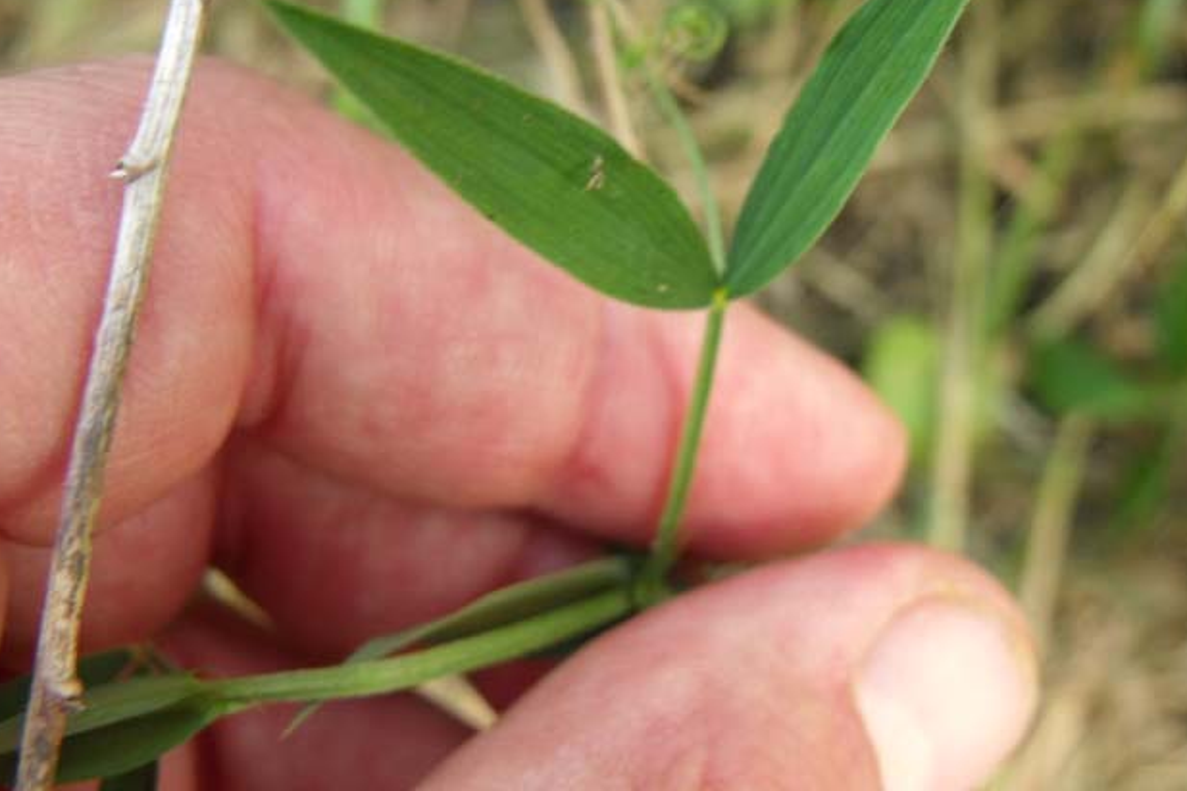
The plant stem at (x=428, y=661) appears at a camera distance of 22.7 cm.
